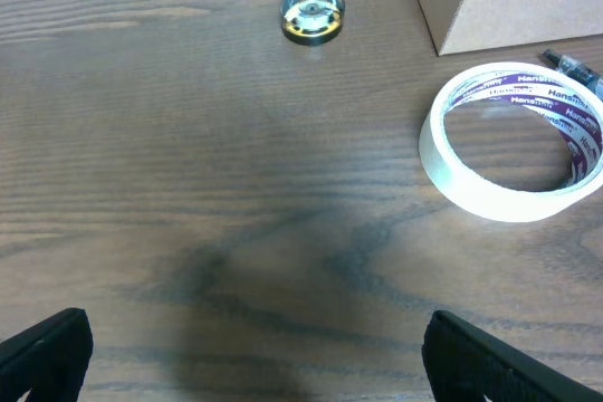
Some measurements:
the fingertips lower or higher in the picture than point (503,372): higher
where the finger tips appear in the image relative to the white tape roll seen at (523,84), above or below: below
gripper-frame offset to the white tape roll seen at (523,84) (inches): right 6 / up 2 / forward 6
